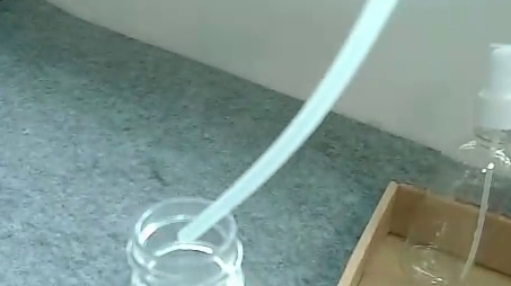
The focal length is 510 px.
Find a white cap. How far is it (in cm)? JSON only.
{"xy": [502, 98], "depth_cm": 25.2}
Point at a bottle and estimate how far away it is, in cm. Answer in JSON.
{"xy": [443, 239], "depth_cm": 33.2}
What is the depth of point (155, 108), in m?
0.480
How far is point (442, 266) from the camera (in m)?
0.332
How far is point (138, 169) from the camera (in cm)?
40.2
